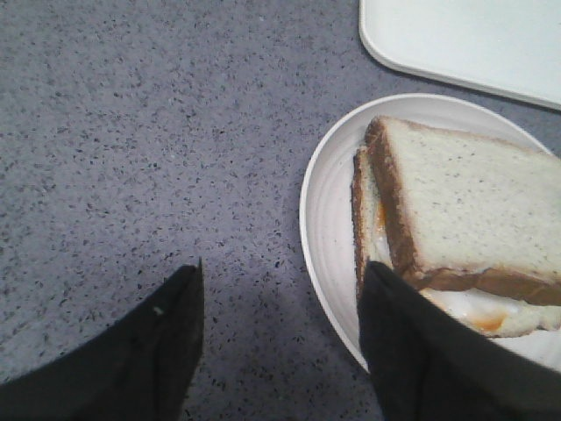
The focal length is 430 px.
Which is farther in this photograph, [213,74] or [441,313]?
[213,74]

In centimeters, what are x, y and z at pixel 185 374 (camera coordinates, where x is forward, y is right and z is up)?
(9.9, -2.2, -4.2)

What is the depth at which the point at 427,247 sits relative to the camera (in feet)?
0.642

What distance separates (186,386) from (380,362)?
0.150 feet

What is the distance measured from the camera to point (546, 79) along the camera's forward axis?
0.363m

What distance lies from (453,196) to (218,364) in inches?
5.70

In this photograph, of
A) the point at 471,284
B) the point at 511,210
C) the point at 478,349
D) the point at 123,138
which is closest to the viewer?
the point at 478,349

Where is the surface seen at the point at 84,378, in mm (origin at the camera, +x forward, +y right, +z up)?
(67, -30, -29)

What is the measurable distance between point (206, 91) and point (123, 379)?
23.0 centimetres

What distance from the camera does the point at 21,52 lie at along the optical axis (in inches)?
10.19

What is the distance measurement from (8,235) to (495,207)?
246 mm

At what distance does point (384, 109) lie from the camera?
0.276 m

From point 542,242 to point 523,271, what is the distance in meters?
0.028

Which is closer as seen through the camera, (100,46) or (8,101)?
(8,101)

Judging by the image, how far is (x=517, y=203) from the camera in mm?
233

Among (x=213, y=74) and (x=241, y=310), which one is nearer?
(x=241, y=310)

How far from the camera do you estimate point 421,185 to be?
0.732 feet

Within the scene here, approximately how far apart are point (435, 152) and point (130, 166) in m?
0.173

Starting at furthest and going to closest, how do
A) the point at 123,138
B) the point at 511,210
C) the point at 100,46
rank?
1. the point at 100,46
2. the point at 123,138
3. the point at 511,210

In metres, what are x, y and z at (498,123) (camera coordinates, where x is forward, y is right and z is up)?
(0.290, 0.145, 0.045)

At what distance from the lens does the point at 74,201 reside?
227 mm

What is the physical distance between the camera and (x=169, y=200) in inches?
9.43

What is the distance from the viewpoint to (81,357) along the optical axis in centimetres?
7.2
